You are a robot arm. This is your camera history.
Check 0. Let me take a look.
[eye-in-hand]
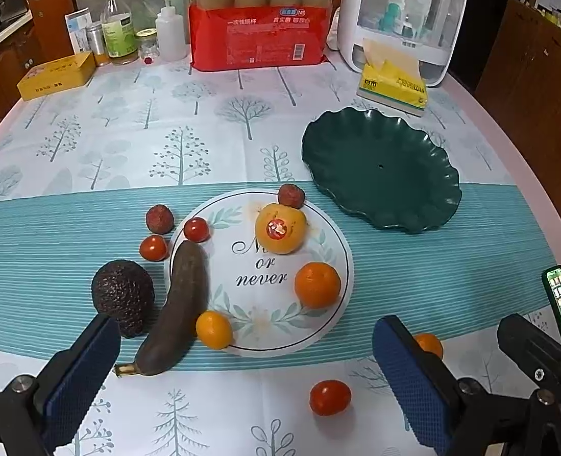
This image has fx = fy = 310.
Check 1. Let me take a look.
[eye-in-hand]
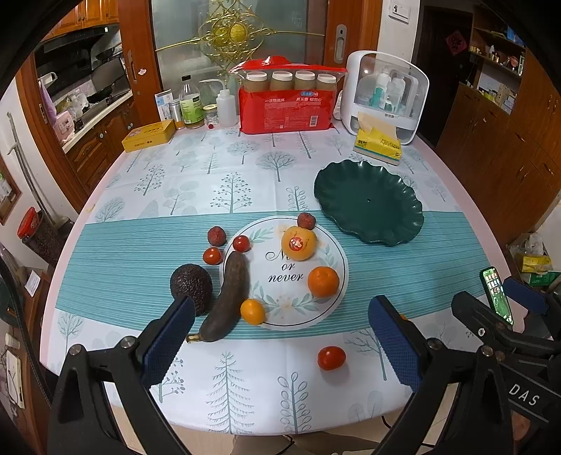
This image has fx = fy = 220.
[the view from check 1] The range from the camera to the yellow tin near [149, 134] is 21.3 inches.
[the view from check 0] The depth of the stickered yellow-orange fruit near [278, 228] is 11.7 inches.
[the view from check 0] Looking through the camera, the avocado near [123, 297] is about 9.2 inches away.
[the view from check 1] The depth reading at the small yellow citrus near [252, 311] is 10.2 inches.
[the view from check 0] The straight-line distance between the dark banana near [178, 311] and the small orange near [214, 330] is 1.4 inches.
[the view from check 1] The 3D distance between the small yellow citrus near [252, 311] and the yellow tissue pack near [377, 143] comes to 19.9 inches.
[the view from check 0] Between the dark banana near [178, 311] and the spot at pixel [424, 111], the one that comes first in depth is the dark banana near [178, 311].
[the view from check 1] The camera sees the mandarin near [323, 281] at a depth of 11.0 inches.
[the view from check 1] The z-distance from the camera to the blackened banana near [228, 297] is 10.4 inches.
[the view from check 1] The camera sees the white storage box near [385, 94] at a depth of 20.3 inches.
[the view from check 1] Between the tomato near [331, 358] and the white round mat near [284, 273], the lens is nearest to the tomato.
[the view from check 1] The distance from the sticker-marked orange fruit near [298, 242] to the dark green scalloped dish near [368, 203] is 8.0 inches.
